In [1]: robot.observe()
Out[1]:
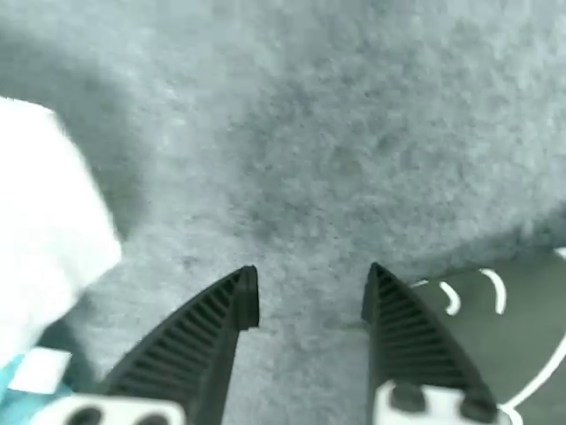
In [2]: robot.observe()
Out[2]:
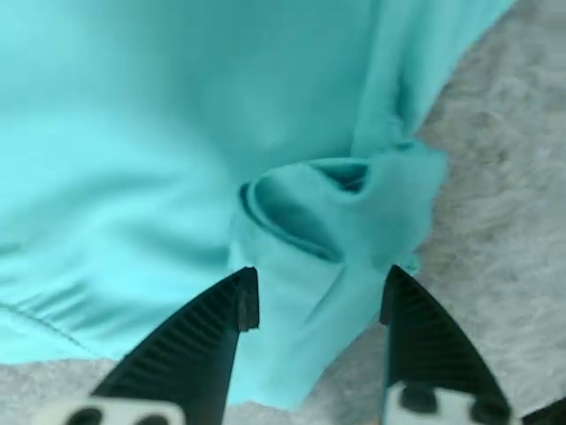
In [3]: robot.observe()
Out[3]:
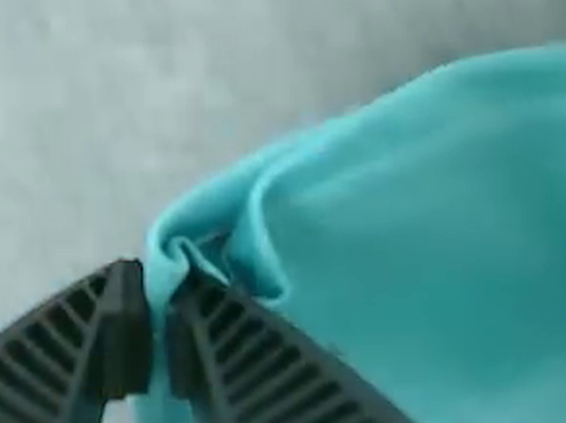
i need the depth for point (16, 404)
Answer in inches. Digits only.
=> 3.9
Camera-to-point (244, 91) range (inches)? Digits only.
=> 11.6
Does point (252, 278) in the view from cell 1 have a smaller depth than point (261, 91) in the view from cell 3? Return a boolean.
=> True
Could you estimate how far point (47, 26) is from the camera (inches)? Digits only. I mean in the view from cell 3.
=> 12.6
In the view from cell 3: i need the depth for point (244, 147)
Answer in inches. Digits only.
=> 11.4
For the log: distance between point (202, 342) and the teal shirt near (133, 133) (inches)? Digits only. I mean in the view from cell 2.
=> 3.1
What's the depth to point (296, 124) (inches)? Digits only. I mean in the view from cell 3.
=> 11.3
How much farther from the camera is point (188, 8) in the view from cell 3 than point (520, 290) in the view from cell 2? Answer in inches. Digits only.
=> 5.0
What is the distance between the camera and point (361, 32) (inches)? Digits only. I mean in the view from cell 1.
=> 5.0
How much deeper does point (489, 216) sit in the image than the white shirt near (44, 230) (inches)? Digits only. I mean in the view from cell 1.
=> 1.5
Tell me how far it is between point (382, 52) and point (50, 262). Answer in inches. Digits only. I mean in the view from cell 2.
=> 5.9
